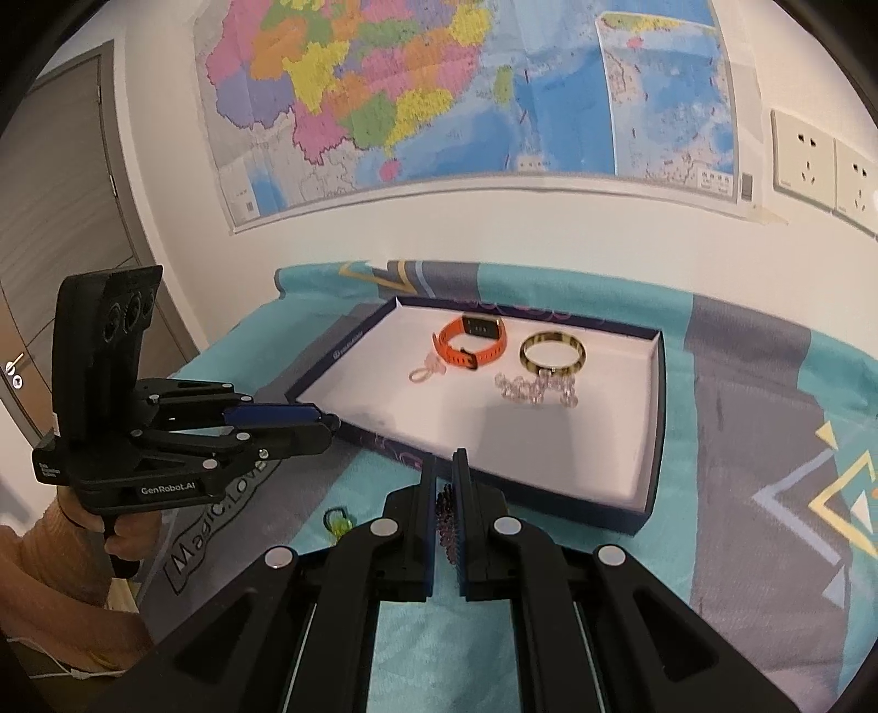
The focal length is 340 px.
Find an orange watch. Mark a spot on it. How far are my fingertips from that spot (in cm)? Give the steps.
Where the fingertips would meet: pixel (444, 471), depth ≈ 12.9 cm
Orange watch: pixel (473, 325), depth ≈ 33.9 cm
Forward = object depth - fingertip depth = 33.9 - 12.9 = 21.0 cm
Right of the fingertips ≈ 3.2 cm
Down from the fingertips ≈ -9.1 cm
Straight-line distance = √(forward² + right² + down²) = √(21.0² + 3.2² + (-9.1)²) = 23.1 cm
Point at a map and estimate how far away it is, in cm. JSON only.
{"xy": [324, 100], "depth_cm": 33.3}
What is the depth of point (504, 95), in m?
0.253
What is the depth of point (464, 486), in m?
0.098
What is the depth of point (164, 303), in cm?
104.1
